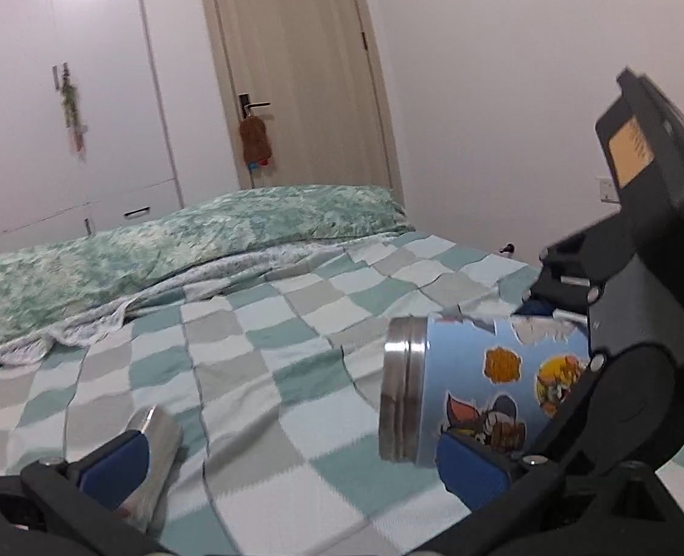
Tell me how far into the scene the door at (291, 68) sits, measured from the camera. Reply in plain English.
I'd say 86 inches.
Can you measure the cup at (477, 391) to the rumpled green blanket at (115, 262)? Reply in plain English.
approx 37 inches
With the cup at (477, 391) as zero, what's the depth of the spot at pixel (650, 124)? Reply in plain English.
About -3 inches.
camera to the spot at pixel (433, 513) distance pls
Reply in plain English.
13 inches or so.
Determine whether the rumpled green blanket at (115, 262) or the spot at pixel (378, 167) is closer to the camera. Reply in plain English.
That's the rumpled green blanket at (115, 262).
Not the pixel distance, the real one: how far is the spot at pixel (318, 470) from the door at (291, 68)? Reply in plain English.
87 inches or so.
